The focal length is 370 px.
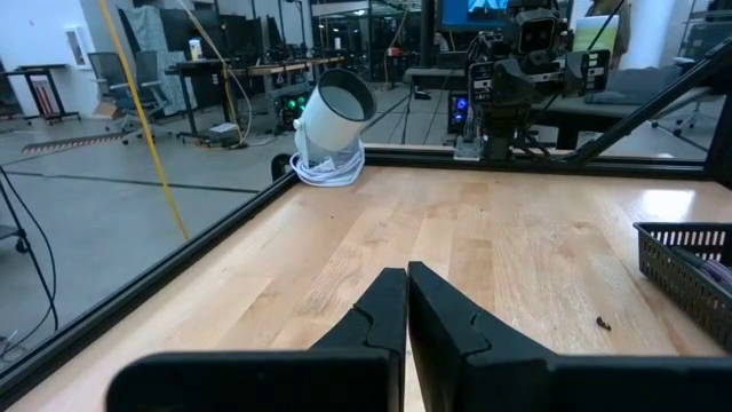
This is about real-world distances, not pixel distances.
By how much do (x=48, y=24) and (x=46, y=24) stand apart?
0.024m

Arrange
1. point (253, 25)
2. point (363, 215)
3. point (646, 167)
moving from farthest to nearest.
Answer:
point (253, 25)
point (646, 167)
point (363, 215)

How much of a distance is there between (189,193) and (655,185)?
3.161m

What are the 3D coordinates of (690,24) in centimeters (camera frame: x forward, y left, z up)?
(351.9, -307.8, 178.5)

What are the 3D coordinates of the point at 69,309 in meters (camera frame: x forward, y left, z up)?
(1.739, 1.424, -0.468)

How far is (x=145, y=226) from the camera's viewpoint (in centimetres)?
255.4

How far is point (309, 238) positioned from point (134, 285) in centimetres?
20.7

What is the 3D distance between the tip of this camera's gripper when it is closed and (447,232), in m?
0.403

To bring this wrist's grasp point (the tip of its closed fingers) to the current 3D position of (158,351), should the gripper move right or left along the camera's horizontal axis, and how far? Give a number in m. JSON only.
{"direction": "left", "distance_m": 0.195}

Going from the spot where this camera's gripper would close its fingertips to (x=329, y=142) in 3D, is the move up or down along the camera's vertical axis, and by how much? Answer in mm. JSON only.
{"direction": "up", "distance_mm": 139}

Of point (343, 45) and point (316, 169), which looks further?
point (343, 45)

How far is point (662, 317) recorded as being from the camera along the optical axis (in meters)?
0.334

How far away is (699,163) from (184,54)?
5325 mm

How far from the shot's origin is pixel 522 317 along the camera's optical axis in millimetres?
343

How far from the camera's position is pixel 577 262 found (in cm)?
42.1

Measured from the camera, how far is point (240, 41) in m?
4.458

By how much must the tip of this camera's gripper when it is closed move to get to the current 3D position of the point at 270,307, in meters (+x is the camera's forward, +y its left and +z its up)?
(0.262, 0.109, -0.078)

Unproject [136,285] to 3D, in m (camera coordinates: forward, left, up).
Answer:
(0.388, 0.246, -0.079)

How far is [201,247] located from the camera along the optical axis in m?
0.470

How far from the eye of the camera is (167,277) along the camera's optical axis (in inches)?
16.38

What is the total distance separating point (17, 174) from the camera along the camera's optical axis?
12.299 ft

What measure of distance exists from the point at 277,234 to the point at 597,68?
0.489 m

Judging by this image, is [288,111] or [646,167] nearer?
[646,167]

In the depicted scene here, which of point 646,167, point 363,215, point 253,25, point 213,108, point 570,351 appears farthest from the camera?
point 213,108

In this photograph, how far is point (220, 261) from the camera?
455mm

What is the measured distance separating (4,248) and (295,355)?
3274 mm

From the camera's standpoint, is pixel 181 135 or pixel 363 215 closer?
pixel 363 215
